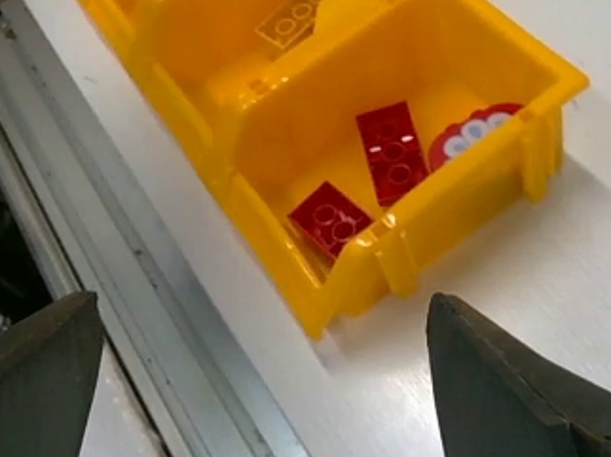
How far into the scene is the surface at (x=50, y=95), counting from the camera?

59.4 centimetres

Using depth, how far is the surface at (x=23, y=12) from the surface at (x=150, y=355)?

38.3 centimetres

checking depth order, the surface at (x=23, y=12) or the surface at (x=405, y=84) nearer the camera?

the surface at (x=405, y=84)

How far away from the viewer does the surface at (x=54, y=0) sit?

64.1 centimetres

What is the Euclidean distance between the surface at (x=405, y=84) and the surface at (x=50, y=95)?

30.4 centimetres

